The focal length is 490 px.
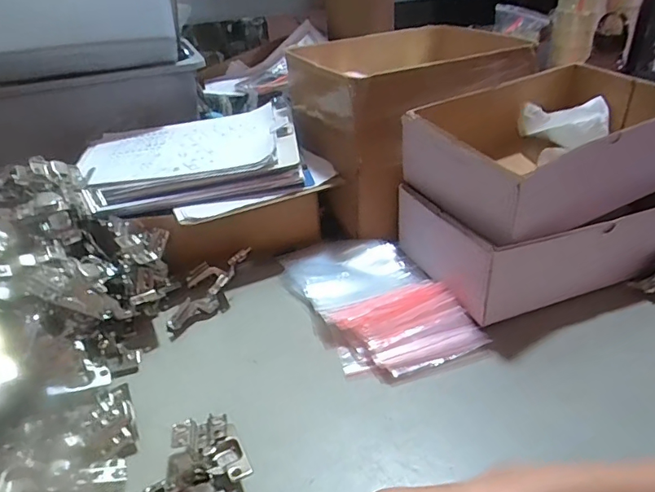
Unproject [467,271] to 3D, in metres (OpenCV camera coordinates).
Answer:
(0.158, 0.029, 0.556)

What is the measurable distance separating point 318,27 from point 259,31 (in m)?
0.207

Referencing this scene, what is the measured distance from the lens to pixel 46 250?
536 mm

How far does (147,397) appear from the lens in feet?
1.633

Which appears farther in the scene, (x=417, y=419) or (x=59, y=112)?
(x=59, y=112)

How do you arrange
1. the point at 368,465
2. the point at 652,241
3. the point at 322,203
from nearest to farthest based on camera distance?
the point at 368,465 < the point at 652,241 < the point at 322,203

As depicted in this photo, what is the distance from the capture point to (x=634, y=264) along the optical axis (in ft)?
2.002

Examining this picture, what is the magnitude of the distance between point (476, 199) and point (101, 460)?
1.452ft

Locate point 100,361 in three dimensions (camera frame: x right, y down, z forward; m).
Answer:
(-0.238, 0.121, 0.516)

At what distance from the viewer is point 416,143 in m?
0.603

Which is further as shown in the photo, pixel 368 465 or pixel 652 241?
pixel 652 241

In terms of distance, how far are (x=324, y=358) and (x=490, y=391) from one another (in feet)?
0.578

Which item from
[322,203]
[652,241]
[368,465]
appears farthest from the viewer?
[322,203]

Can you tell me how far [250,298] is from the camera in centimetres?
63.0

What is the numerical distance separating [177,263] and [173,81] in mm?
368

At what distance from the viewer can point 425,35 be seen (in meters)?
0.851

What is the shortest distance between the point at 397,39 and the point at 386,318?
1.721ft

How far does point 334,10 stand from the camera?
100.8cm

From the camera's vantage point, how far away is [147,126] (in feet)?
2.713

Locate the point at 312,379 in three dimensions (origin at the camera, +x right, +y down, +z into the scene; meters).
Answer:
(-0.016, 0.140, 0.512)

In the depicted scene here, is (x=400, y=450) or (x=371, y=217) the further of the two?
(x=371, y=217)

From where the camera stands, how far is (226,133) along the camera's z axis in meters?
0.745

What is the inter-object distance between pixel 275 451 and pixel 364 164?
0.369 meters
